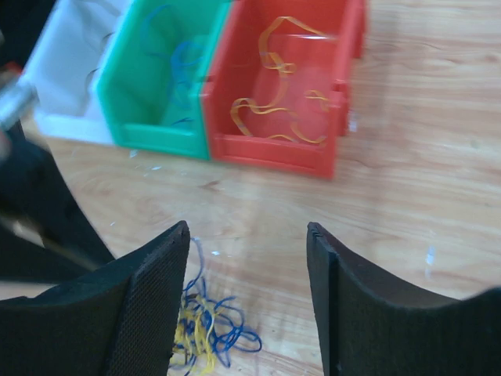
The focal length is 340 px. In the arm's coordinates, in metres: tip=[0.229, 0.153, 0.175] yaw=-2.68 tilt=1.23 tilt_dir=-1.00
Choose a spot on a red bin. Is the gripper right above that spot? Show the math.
Red bin: at (275, 95)
Going straight down, the gripper lands at: (311, 269)
Offset right in the picture ≈ -0.028 m
Offset up in the picture ≈ 0.182 m
Picture right, in the arm's axes = (cos(yaw), sin(yaw)) = (cos(-2.68), sin(-2.68)) = (-0.895, -0.445)
Picture up, in the arm's axes = (-sin(yaw), cos(yaw)) = (0.445, -0.895)
Move = offset right × picture right + offset up × picture up = -0.028 × (-0.895, -0.445) + 0.182 × (0.445, -0.895) = (0.106, -0.150) m
New position = tip + move = (0.229, 0.153) + (0.106, -0.150) = (0.335, 0.003) m
Length of the move = √(0.106² + (-0.150)²) = 0.184 m
Lined up (within 0.02 m)? 0.184 ≥ 0.02, so no
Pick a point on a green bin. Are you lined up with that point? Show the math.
Green bin: at (149, 90)
Going straight down, the gripper lands at: (311, 269)
Offset right in the picture ≈ -0.174 m
Offset up in the picture ≈ 0.206 m
Picture right, in the arm's axes = (cos(yaw), sin(yaw)) = (cos(-2.68), sin(-2.68)) = (-0.895, -0.445)
Picture up, in the arm's axes = (-sin(yaw), cos(yaw)) = (0.445, -0.895)
Move = offset right × picture right + offset up × picture up = -0.174 × (-0.895, -0.445) + 0.206 × (0.445, -0.895) = (0.247, -0.107) m
New position = tip + move = (0.229, 0.153) + (0.247, -0.107) = (0.476, 0.046) m
Length of the move = √(0.247² + (-0.107)²) = 0.269 m
Lined up (within 0.02 m)? 0.269 ≥ 0.02, so no
